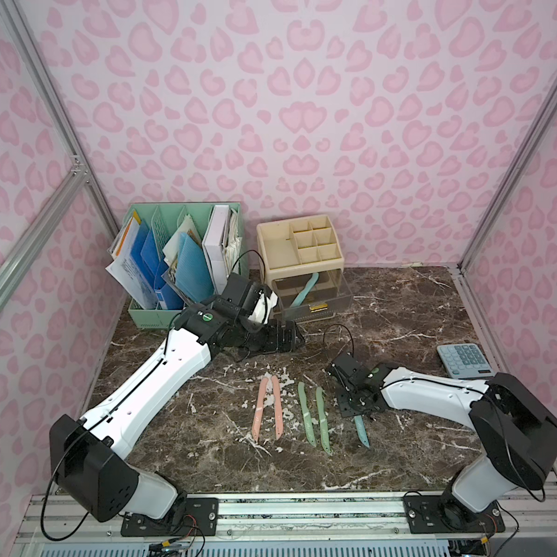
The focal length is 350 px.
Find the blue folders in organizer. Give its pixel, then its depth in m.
(149, 266), 0.997 m
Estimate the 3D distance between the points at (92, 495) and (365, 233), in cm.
101.9
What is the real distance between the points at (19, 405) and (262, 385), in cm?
55.1
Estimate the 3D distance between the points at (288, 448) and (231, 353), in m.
0.31
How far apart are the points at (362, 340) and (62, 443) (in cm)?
81.1
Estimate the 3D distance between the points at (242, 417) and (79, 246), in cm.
65.9
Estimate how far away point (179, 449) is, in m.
0.85
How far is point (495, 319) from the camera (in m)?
1.12
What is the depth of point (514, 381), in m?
0.49
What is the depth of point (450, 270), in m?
1.25
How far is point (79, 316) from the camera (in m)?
0.98
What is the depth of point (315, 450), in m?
0.84
